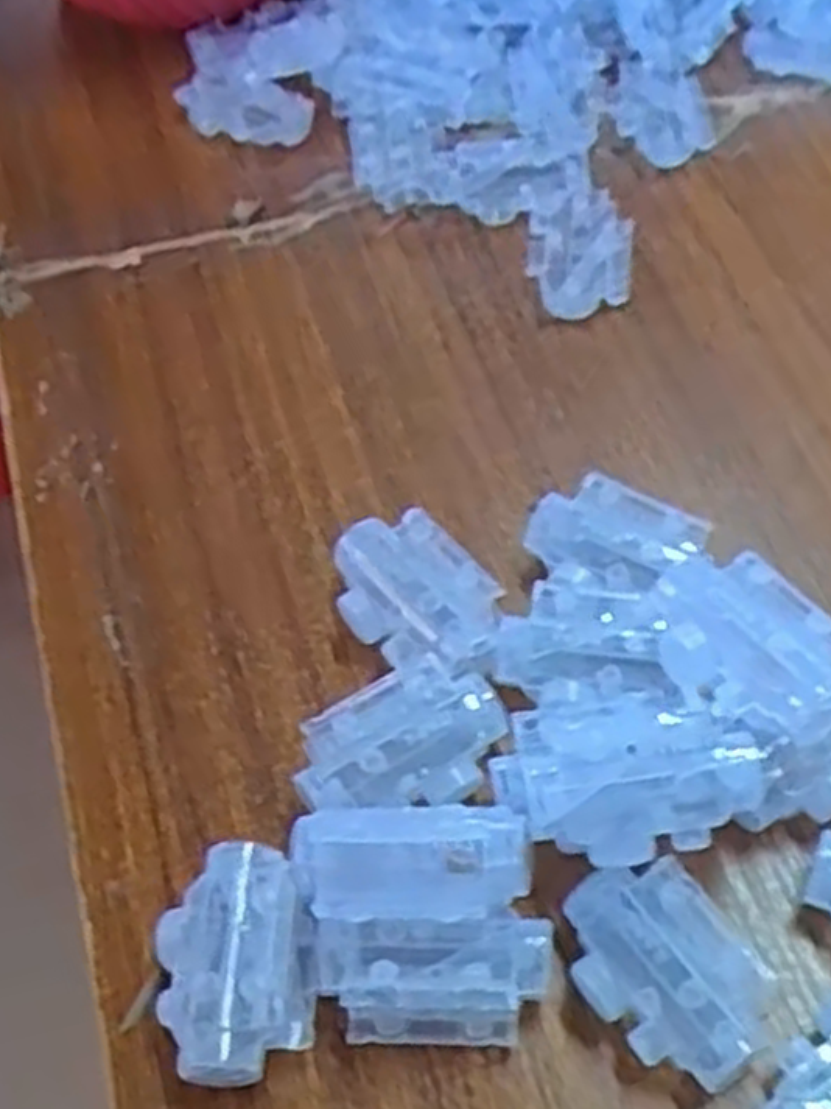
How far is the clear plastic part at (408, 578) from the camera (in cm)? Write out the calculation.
Opposite edges: (339, 596), (501, 596)
True size ~ 5.9 cm
Apparent size = 501 - 339 = 162 px
Focal length ~ 1210 px
Depth = focal length * true size / apparent size = 1210 * 5.9 / 162 = 44.1 cm
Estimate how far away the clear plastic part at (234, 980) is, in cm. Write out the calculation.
Opposite edges: (232, 841), (237, 1088)
True size ~ 7.5 cm
Apparent size = sqrt((237 - 232)**2 + (1088 - 841)**2) = 247 px
Depth = focal length * true size / apparent size = 1210 * 7.5 / 247 = 36.7 cm
